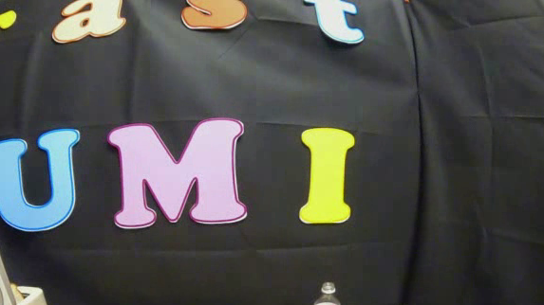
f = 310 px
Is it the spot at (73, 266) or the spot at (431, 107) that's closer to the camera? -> spot at (73, 266)
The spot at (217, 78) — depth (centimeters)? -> 83.9
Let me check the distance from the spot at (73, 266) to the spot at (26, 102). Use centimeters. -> 57.8
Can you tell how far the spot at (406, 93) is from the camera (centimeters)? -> 103.1
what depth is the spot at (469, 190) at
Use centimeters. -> 80.3
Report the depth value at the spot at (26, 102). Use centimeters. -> 67.5
